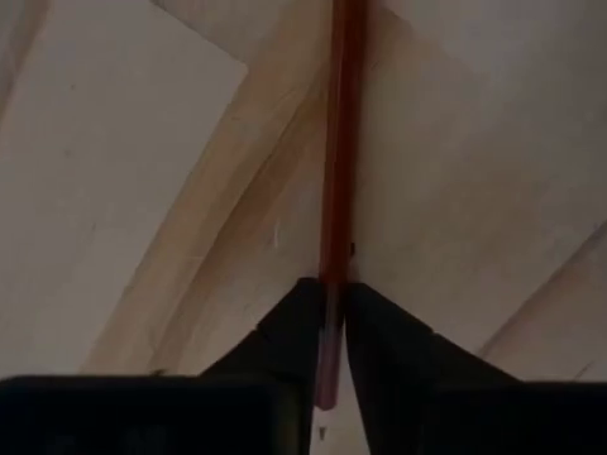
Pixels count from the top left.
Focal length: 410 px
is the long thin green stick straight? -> it's straight, but reddish-brown, not green
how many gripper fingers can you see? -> two
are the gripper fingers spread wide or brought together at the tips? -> The fingertips are brought together around the thin stick.
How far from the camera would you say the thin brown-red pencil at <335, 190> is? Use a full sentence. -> Relative to the camera, the thin brown-red pencil at <335, 190> sits at a depth of 3.2 inches.
